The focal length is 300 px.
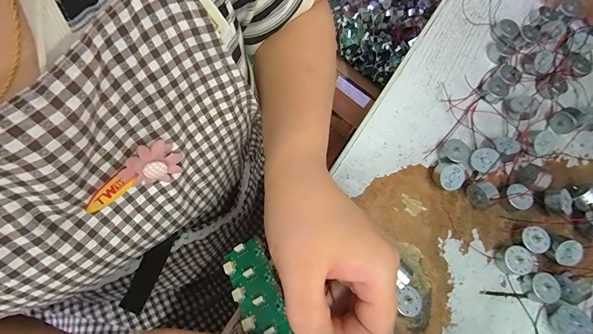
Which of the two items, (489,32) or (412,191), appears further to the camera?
(489,32)

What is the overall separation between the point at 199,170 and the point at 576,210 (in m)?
0.332

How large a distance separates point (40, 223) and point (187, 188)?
0.291 ft

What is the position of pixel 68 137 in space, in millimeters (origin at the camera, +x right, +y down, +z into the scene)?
(-113, -15, 149)

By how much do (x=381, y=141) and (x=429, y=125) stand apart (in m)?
0.054

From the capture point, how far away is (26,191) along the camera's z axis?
15.8cm

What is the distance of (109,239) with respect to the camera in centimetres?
20.4

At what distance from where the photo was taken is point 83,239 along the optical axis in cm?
19.2

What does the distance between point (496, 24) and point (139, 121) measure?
395 mm

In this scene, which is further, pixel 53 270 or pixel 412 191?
pixel 412 191

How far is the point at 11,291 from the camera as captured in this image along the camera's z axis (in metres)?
0.178

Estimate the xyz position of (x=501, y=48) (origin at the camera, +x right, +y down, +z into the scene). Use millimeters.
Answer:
(222, -129, 327)

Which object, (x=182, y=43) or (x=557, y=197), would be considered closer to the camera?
(x=182, y=43)

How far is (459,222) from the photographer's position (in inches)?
10.72

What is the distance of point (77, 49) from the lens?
0.138 metres

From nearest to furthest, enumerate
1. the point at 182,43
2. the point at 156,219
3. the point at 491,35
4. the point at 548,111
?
the point at 182,43 < the point at 156,219 < the point at 548,111 < the point at 491,35

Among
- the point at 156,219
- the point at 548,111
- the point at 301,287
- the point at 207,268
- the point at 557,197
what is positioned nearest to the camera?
the point at 301,287

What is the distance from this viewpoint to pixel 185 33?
0.179 meters

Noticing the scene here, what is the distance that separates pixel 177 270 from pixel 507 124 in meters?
0.398

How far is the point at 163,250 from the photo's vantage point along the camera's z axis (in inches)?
13.21

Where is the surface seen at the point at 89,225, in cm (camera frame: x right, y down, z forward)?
(-13.4, 3.7, 19.5)

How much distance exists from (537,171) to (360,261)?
224 millimetres

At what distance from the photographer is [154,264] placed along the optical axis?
1.102 ft
